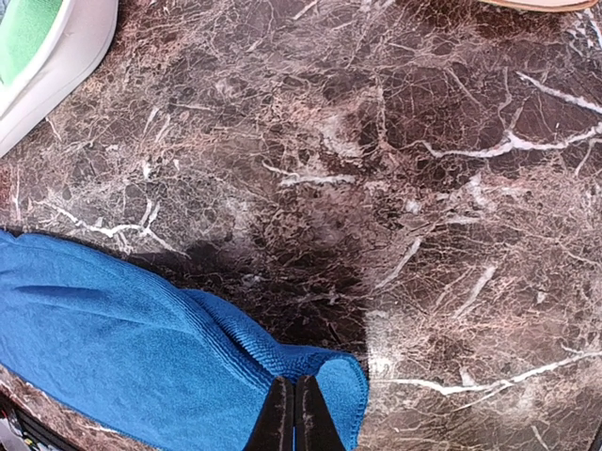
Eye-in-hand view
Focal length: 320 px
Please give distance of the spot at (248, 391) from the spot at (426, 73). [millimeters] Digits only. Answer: 259
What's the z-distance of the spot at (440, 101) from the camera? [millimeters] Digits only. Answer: 174
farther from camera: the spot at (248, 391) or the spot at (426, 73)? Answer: spot at (248, 391)
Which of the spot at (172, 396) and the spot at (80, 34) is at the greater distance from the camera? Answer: spot at (172, 396)
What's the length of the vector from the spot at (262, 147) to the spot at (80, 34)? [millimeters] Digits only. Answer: 179
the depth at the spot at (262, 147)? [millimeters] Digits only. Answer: 208
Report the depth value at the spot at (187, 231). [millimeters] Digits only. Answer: 230
